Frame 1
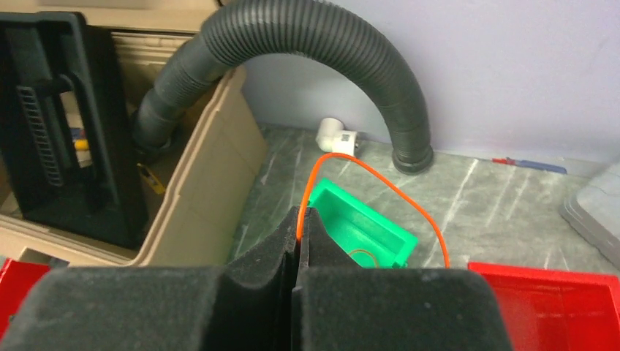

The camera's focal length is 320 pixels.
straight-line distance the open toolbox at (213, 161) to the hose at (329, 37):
16 centimetres.
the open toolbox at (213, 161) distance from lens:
32 centimetres.
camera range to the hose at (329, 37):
25 centimetres.
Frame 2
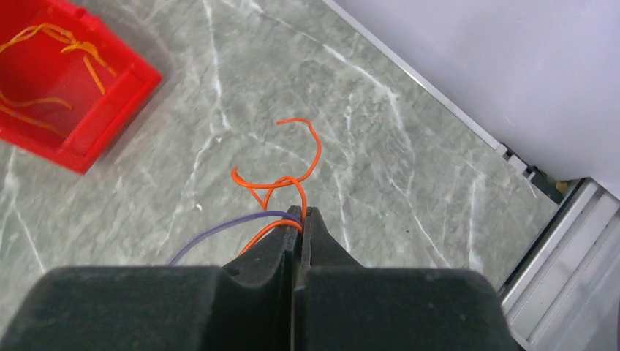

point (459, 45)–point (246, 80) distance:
23 centimetres.
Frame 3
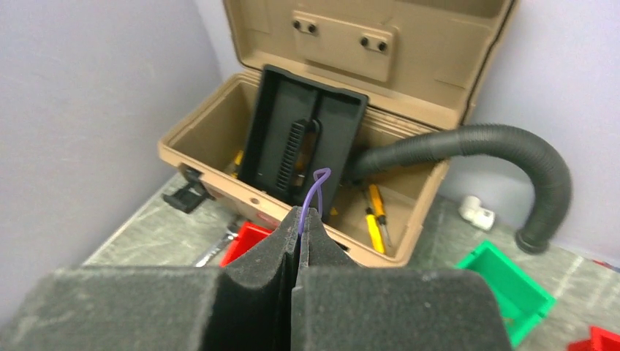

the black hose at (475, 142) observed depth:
43 centimetres.
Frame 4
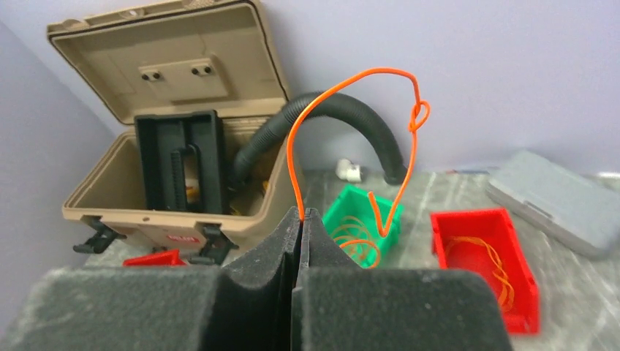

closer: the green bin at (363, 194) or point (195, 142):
The green bin at (363, 194).
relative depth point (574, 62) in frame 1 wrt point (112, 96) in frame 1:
-8 centimetres.
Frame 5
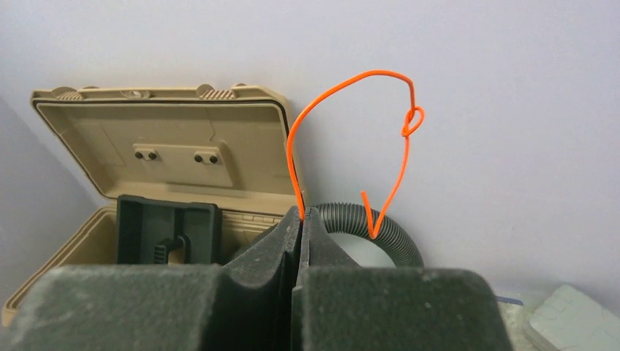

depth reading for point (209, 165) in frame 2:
33 centimetres.
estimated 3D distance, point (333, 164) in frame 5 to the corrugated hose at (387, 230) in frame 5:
13 centimetres.
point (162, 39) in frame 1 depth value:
35 centimetres.
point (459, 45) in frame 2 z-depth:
33 centimetres.
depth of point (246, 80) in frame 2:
34 centimetres.
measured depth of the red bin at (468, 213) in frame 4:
52 centimetres.
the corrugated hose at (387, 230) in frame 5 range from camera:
47 centimetres.
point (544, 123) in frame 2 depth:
33 centimetres.
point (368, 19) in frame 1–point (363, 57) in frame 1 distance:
6 centimetres.
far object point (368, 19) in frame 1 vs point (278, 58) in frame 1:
Point (278, 58) in frame 1.
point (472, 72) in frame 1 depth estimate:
31 centimetres.
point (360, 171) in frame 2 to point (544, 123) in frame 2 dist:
20 centimetres.
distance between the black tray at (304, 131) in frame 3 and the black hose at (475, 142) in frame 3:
26 centimetres.
